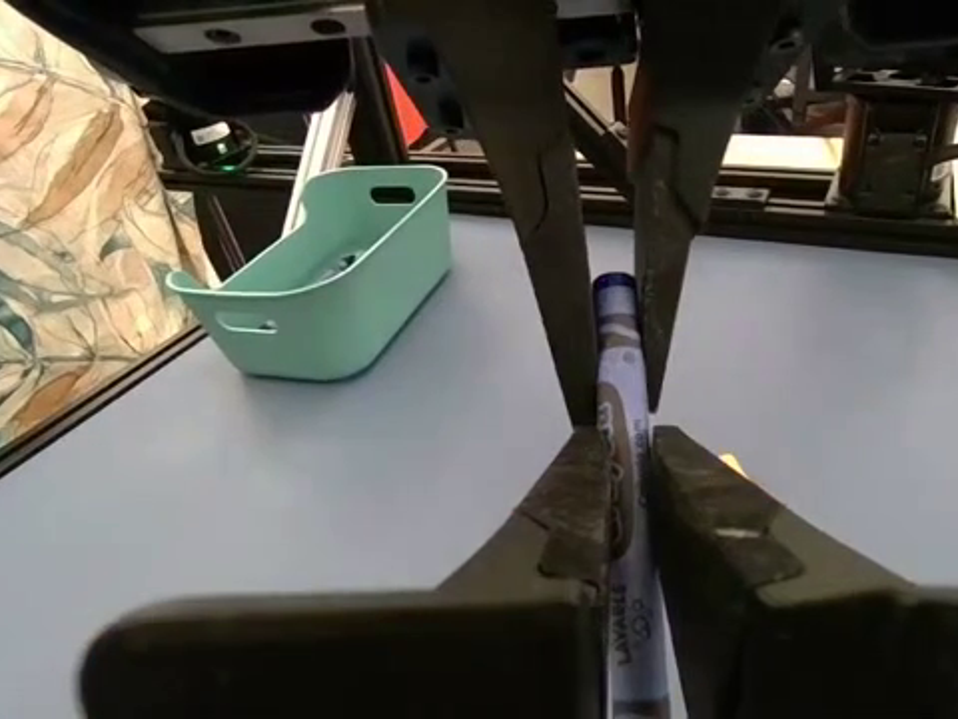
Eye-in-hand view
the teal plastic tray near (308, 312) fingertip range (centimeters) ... 23.3
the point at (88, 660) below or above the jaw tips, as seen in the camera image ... below
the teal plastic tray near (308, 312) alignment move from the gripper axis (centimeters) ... left 13.0; down 3.0
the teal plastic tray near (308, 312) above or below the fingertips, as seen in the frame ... above
